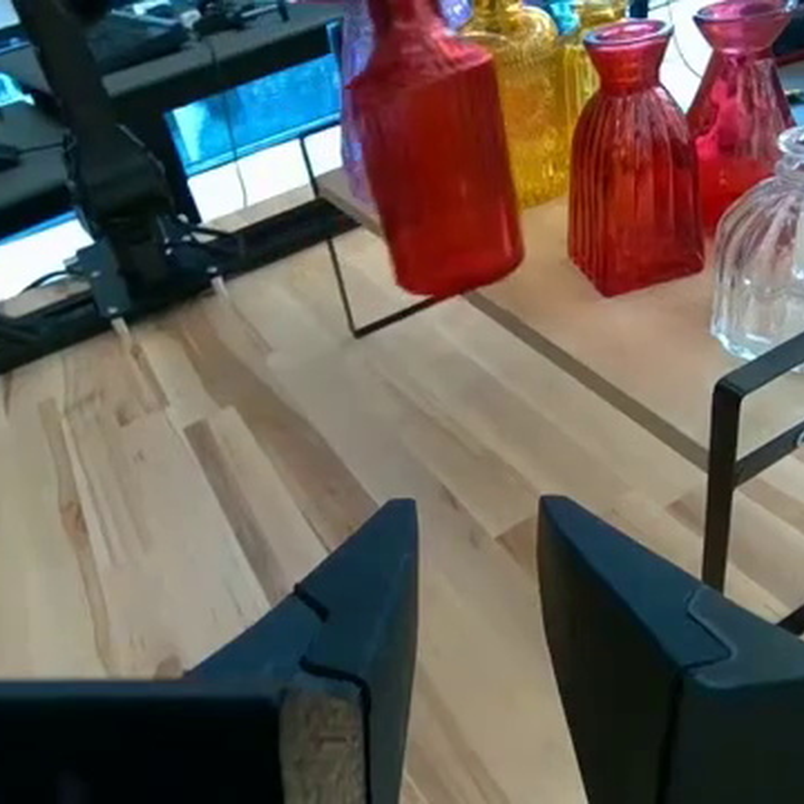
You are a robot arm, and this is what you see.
How far laterally do the gripper fingers have to travel to be aligned with the red vase at column 633, row 237? 3.6 inches to the right
Please state the horizontal and vertical adjustment that aligns the gripper's axis with the yellow vase at column 528, row 32. 2.1 inches to the right, 4.2 inches up
Measured only along the gripper's pointing direction, how far away from the fingertips is the yellow vase at column 528, row 32? about 13.7 inches
What advance is still needed to bring the fingertips level with the red vase at column 633, row 237? about 9.7 inches
